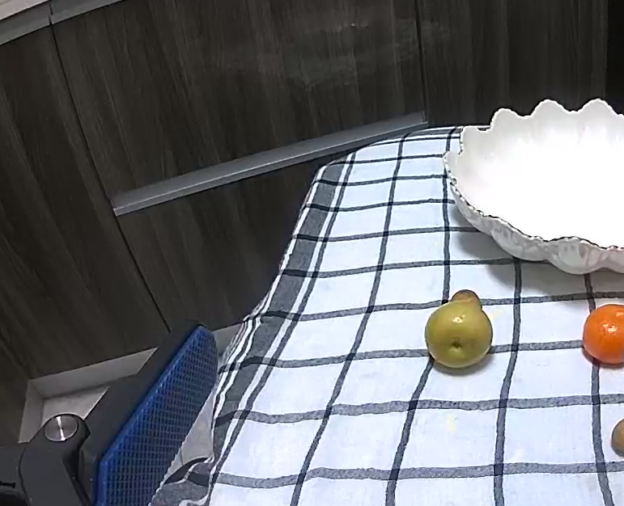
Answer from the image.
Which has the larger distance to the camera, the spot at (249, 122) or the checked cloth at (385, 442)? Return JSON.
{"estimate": "spot at (249, 122)"}
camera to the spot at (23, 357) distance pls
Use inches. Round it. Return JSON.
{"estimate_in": 37}
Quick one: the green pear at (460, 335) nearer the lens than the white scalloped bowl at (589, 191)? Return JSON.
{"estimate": true}
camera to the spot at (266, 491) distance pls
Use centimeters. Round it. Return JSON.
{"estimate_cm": 29}
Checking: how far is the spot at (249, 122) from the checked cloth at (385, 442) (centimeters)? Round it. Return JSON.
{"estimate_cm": 62}
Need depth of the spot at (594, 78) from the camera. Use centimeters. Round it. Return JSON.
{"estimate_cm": 86}
